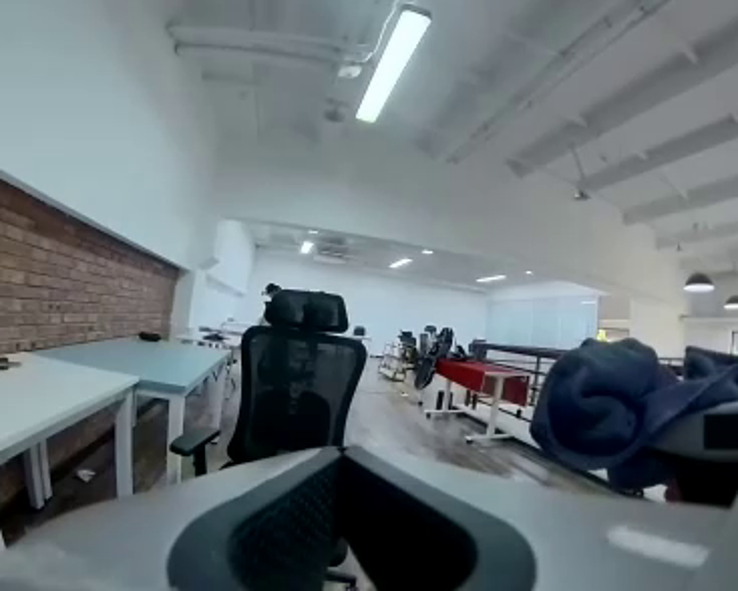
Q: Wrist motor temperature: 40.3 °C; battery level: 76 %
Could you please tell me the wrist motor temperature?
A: The wrist motor temperature is 40.3 °C.
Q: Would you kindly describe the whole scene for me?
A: This is a spacious indoor work area with white walls, a section of brick on the left and a sloping white ceiling with strip lights. A black mesh office chair stands near the middle, with pale tables to its left and a bundle of dark blue fabric to the right. Further back there are a table with a red top, more furniture and a railing, while dark gripper parts fill the bottom of the view.
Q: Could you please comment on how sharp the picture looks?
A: Somewhat soft and slightly blurry.
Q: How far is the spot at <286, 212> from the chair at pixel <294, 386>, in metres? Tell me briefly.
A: The chair at pixel <294, 386> lies at a distance from the spot at <286, 212> of about 2.56m.
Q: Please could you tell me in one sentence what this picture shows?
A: It shows a wide-angle view of a bright, open office-like room with a black chair, tables and dark blue fabric, seen from just behind a gripper.
